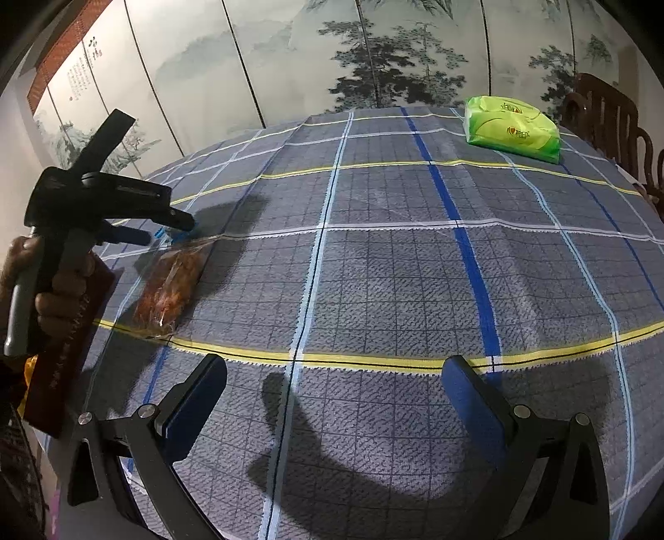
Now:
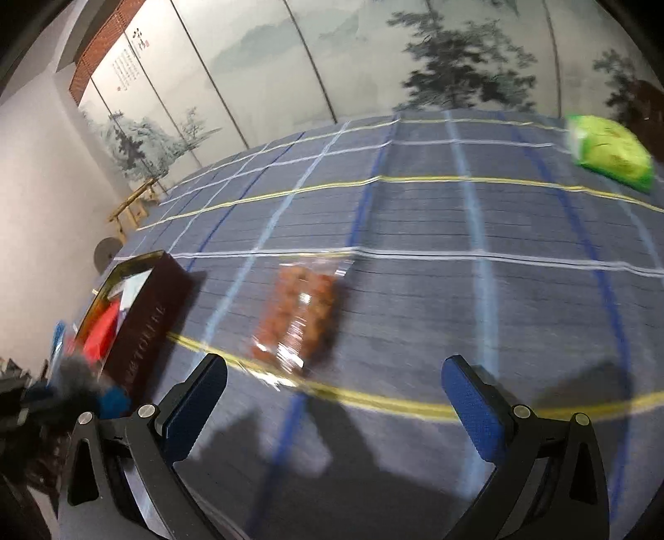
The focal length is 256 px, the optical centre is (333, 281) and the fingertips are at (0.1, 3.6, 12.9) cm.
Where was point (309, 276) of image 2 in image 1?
[180, 257]
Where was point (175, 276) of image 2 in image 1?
[100, 271]
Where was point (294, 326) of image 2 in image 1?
[161, 296]
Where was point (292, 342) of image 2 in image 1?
[158, 307]
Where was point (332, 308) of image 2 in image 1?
[192, 280]
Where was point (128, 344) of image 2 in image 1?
[59, 329]
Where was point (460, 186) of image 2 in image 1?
[330, 174]
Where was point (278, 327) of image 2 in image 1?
[152, 299]
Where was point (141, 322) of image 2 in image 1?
[70, 310]
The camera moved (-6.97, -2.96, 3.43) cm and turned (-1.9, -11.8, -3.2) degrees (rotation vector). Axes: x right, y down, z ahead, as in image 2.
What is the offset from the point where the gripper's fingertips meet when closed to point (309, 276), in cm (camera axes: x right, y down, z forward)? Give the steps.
Match in image 1: (180, 257)
Lens distortion: too large to triangulate
Depth ≈ 17.4 cm
Right of the camera = (x − centre x) × depth / focal length = (309 − 333) × 17.4 / 256 = -1.6 cm
Down from the camera = (y − centre y) × depth / focal length = (276 − 281) × 17.4 / 256 = -0.3 cm
Offset = (right, down, depth) − fingertips = (-1.6, -0.3, 17.4) − (0.1, 3.6, 12.9) = (-1.7, -3.9, 4.5) cm
Would closing now pinch that exact spot? no
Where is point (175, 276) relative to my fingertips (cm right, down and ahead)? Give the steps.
Match in image 1: (100, 271)
Lens distortion: too large to triangulate
Depth ≈ 23.6 cm
Right of the camera ≈ -16.9 cm
Down from the camera ≈ -0.6 cm
Offset = (right, down, depth) − fingertips = (-16.9, -0.6, 23.6) − (0.1, 3.6, 12.9) = (-17.0, -4.2, 10.7) cm
Would closing now pinch that exact spot? no
